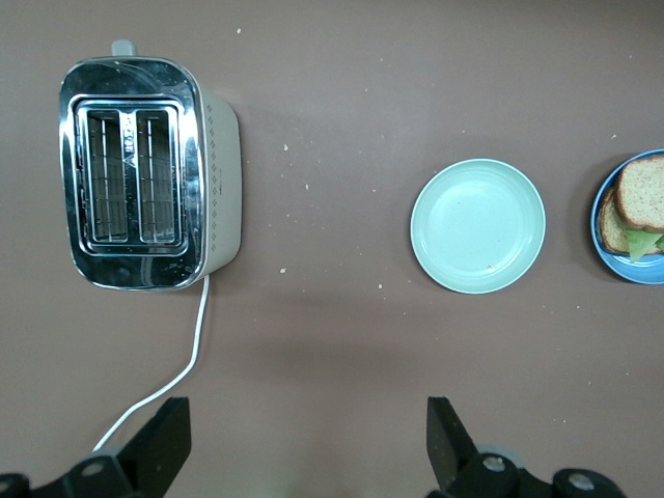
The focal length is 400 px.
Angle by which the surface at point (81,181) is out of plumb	82°
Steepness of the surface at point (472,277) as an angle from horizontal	15°
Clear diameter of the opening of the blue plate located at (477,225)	7.2in
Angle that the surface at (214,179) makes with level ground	90°
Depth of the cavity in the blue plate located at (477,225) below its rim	0.4in
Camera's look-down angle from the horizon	83°
